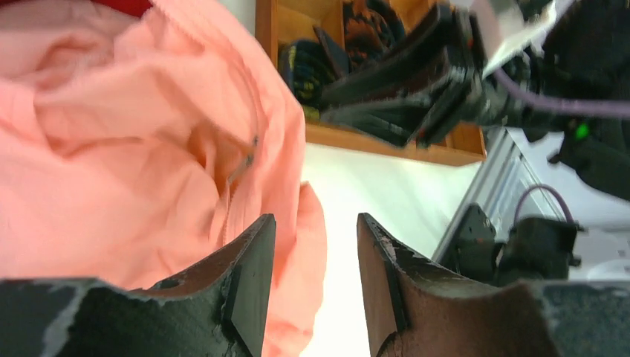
### Please report the left/right offset of the paler pink garment @ column 112, row 210 from the gripper. Measure in cm. No need to be exact.
Left: 13 centimetres.

### Distance from the jaw tips to the paler pink garment @ column 112, row 210 along the approach axis (cm)? No need to be exact.
Approximately 4 centimetres.

